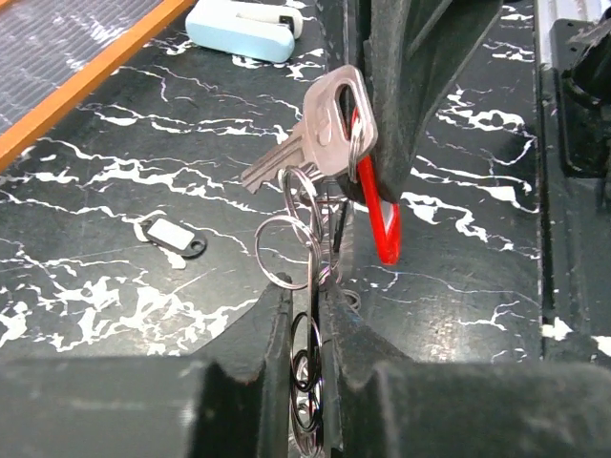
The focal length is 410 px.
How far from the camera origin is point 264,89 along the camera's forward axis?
36.8 centimetres

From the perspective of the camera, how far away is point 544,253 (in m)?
0.27

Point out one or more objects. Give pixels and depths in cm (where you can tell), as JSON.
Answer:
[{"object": "silver key", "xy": [324, 125], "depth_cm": 10.5}, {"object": "keyring", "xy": [295, 240]}, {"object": "pale white-blue clip", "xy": [244, 18], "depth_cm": 38.0}, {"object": "dark-and-white tag", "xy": [171, 235], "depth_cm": 28.4}, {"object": "red tag", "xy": [381, 218], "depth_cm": 11.4}]

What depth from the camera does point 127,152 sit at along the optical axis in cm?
33.3

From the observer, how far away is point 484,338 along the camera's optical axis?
244mm

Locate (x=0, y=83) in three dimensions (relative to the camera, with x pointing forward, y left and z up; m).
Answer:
(0.380, 0.279, 0.133)

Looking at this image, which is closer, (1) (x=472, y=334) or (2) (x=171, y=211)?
(1) (x=472, y=334)

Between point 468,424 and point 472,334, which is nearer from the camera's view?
point 468,424

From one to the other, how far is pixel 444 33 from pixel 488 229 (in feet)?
0.63

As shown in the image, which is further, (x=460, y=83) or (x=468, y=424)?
(x=460, y=83)

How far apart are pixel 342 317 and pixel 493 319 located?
0.613 ft

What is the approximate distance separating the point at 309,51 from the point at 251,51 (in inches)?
2.19

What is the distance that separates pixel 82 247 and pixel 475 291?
26.5 centimetres

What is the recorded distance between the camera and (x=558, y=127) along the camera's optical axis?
336 millimetres

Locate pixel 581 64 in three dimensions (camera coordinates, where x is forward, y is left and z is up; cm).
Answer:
(33.0, -22.5, 13.4)

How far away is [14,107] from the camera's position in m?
0.36

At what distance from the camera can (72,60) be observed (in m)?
0.40

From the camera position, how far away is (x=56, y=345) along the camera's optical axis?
24.9cm
